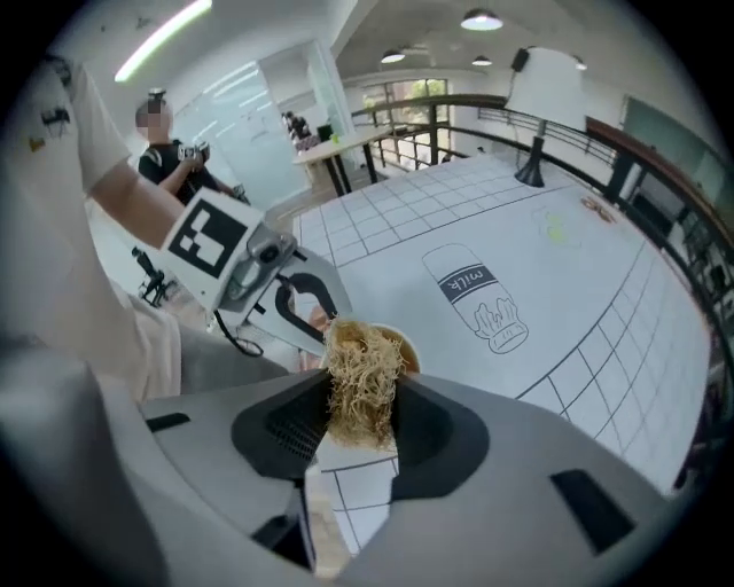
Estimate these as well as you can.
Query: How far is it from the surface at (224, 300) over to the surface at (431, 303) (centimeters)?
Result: Approx. 25.7 cm.
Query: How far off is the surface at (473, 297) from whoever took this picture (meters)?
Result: Approx. 0.232 m.
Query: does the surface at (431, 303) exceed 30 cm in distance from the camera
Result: Nope.
